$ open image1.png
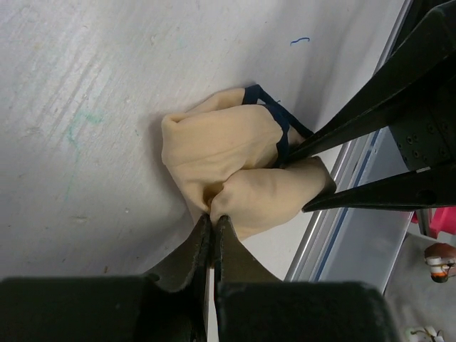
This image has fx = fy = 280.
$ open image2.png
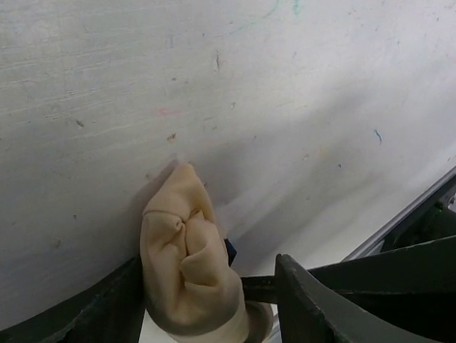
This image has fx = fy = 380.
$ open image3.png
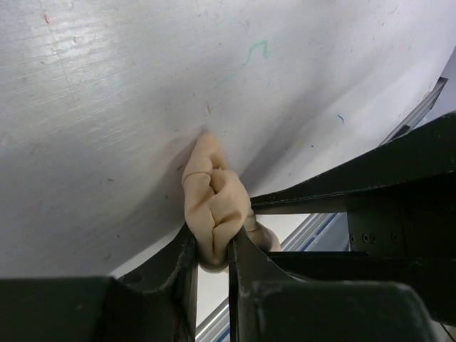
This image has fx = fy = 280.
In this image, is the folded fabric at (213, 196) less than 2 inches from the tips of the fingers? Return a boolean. true
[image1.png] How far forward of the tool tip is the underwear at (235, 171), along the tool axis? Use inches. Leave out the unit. 0.6
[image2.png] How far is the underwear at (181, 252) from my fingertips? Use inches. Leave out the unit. 0.8
